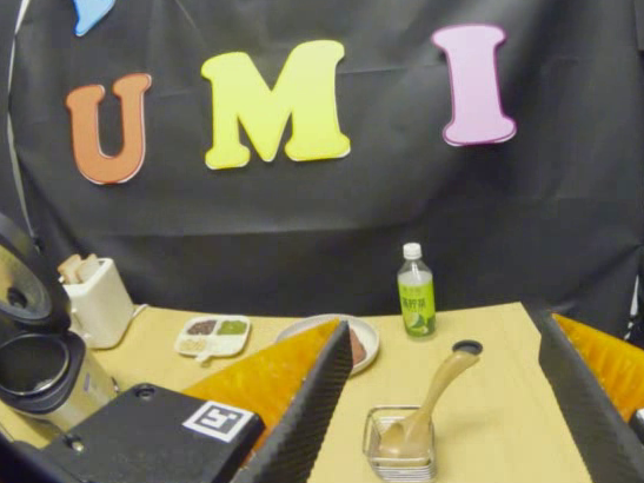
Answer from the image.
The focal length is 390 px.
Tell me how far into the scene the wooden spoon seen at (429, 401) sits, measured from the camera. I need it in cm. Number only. 38.2
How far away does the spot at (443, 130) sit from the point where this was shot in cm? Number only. 78.0
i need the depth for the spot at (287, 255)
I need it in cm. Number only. 92.9
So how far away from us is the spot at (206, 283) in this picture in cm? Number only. 98.9
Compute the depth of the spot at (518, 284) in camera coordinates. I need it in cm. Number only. 88.1
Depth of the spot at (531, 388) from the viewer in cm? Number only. 48.3
